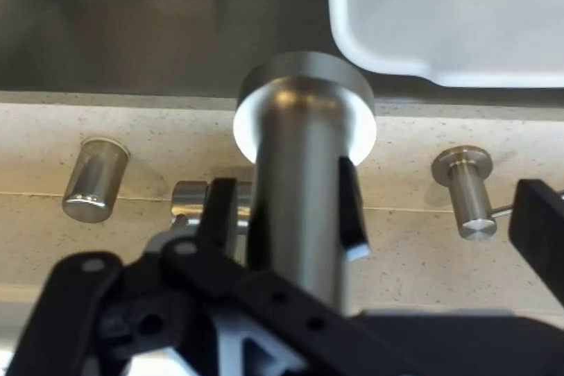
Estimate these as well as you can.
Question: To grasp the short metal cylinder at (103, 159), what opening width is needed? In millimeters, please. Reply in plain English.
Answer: From the image, the width of the short metal cylinder at (103, 159) is estimated at 41 mm.

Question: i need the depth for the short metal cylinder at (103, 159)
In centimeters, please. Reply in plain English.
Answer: The z-distance from the camera to the short metal cylinder at (103, 159) is 45.2 cm.

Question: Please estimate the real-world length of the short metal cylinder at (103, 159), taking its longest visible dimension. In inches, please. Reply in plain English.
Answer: At full length, the short metal cylinder at (103, 159) measures close to 3.0 in.

